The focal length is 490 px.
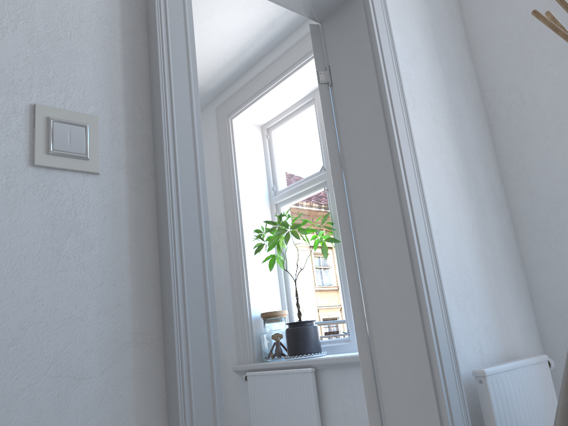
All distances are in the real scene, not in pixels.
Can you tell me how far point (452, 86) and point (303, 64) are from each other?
1.42 meters

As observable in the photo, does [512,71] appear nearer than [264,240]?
Yes

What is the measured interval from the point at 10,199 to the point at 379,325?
3.83 feet

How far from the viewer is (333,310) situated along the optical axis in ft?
11.2

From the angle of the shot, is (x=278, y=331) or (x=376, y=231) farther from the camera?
(x=278, y=331)

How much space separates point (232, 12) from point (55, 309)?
271 cm

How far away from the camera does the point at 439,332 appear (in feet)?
4.95

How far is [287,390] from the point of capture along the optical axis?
3.07 metres

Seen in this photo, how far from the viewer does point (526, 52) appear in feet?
7.05

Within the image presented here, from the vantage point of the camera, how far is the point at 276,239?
3484mm

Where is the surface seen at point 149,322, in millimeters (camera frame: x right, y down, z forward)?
(-269, 211, 984)

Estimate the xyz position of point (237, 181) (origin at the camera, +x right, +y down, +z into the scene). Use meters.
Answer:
(-0.37, -0.28, 3.84)

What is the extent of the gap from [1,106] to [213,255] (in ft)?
10.3

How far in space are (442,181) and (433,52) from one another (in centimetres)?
62

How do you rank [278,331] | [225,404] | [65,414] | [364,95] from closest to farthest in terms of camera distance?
[65,414], [364,95], [278,331], [225,404]

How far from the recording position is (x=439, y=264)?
160 cm

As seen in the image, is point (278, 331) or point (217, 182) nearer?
point (278, 331)

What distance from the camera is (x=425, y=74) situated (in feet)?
6.59

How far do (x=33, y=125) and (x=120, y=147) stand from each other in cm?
17

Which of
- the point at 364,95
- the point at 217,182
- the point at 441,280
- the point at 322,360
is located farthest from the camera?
the point at 217,182

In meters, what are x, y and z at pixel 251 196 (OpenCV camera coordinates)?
(-0.26, -0.16, 3.88)

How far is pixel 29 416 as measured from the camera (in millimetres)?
810

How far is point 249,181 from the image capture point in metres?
3.90
